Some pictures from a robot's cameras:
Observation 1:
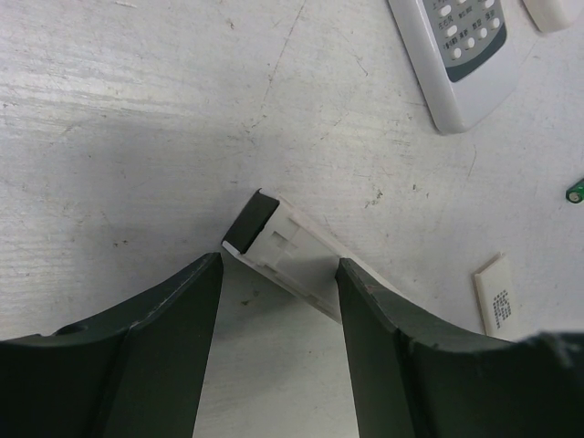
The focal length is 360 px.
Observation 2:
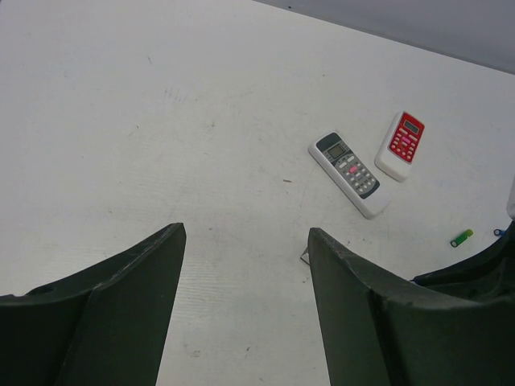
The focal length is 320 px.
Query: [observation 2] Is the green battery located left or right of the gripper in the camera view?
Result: right
